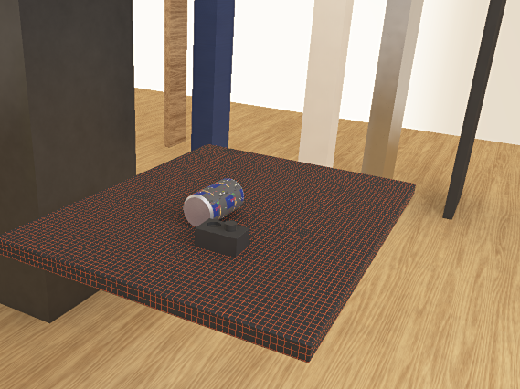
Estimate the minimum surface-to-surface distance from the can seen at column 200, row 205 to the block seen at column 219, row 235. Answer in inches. 0.5 inches
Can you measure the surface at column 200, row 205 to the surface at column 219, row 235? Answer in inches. 3.9 inches
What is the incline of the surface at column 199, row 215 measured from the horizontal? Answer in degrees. 90 deg
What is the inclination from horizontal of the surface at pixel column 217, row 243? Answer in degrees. 90 deg
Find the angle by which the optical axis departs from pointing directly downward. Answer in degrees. 69 deg
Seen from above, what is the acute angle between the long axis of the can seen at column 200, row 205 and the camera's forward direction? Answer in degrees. 26 deg
